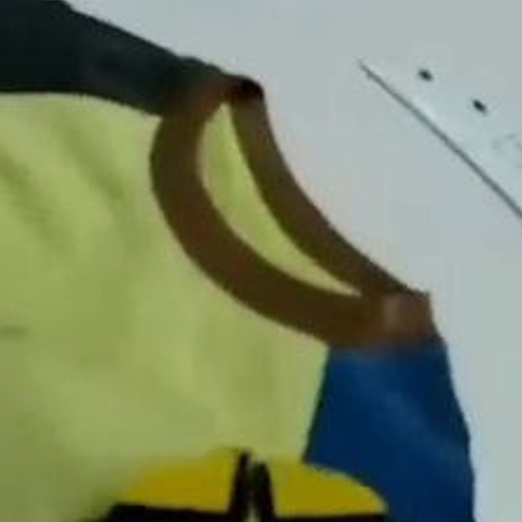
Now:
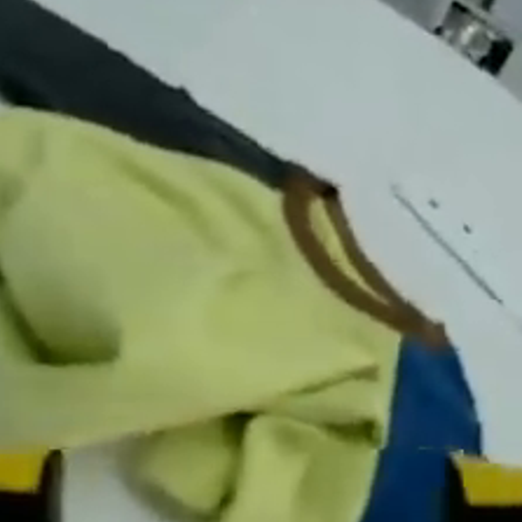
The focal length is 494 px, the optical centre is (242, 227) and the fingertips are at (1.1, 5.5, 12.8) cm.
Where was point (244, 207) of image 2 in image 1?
[96, 160]
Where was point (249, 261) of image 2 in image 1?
[86, 253]
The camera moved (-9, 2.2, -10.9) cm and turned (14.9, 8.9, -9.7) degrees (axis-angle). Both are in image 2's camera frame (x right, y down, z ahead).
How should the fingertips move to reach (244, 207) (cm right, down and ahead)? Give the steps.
Same point in image 1: (96, 160)
Lens distortion: small
Without the rotation = (96, 160) rotated by (-14.9, -8.9, 9.7) degrees = (13, 257)
Shift in x = 13 - 244 = -231 px
Pixels from centre = 13 - 242 = -229 px
Depth = (focal length * move right - pixels from centre * move ahead) / shift = (494 * (-9) - (-229) * (-10.9)) / (-231) = (-4446 - 2496.1) / (-231) = -6942.1 / (-231) = 30.1 cm
Right of the camera = (x - centre x) * depth / focal length = (244 - 242) * 30.1 / 494 = 0.1 cm
Down from the camera = (y - centre y) * depth / focal length = (207 - 227) * 30.1 / 494 = -1.2 cm
From the fingertips = (right, down, depth) - fingertips = (0.1, -1.2, 30.1) - (1.1, 5.5, 12.8) = (-1.0, -6.7, 17.3) cm
Is that point where the fingertips would close? no
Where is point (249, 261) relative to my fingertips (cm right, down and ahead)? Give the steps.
Same point in image 1: (86, 253)
Lens distortion: small
Without the rotation = (86, 253) rotated by (-14.9, -8.9, 9.7) degrees = (-27, 355)
Shift in x = -27 - 249 = -276 px
Pixels from centre = -27 - 242 = -269 px
Depth = (focal length * move right - pixels from centre * move ahead) / shift = (494 * (-9) - (-269) * (-10.9)) / (-276) = (-4446 - 2932.1) / (-276) = -7378.1 / (-276) = 26.7 cm
Right of the camera = (x - centre x) * depth / focal length = (249 - 242) * 26.7 / 494 = 0.4 cm
Down from the camera = (y - centre y) * depth / focal length = (261 - 227) * 26.7 / 494 = 1.8 cm
From the fingertips = (right, down, depth) - fingertips = (0.4, 1.8, 26.7) - (1.1, 5.5, 12.8) = (-0.7, -3.7, 13.9) cm
Is that point where the fingertips would close? no
